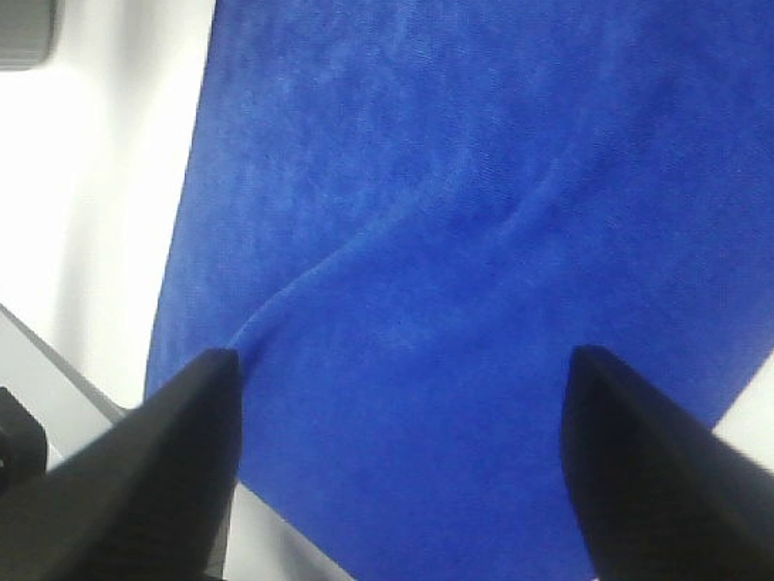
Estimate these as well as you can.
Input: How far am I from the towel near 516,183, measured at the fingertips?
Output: ~7.7 inches.
